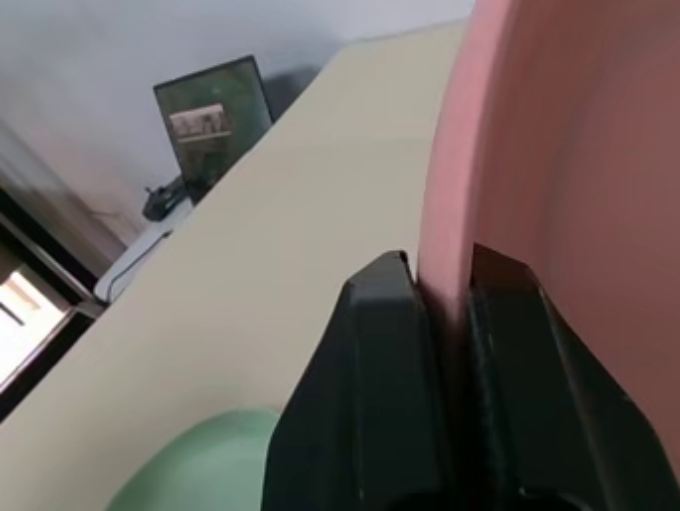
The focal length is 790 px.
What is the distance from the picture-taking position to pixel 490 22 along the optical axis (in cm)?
8.4

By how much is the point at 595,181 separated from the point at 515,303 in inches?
2.59

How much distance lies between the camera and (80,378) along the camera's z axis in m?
0.748

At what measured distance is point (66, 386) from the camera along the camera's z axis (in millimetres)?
756

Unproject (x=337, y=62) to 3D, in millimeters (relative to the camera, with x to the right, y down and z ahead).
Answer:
(-3, -231, 928)

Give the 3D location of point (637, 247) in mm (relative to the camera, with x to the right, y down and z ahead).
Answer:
(54, -1, 140)

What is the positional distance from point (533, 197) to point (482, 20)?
0.042 meters

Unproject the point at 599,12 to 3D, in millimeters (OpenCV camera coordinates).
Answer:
(44, -41, 128)

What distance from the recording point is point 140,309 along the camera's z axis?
2.543ft

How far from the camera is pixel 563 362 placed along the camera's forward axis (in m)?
0.071

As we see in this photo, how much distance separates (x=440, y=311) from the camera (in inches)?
3.16

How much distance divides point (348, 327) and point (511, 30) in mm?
36

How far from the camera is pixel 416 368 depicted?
0.071 metres

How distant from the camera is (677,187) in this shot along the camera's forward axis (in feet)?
0.484

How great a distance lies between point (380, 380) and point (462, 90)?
3.3 cm

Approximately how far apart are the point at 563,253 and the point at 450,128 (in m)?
0.052

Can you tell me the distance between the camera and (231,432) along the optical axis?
0.506 m

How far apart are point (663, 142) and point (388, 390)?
0.328ft
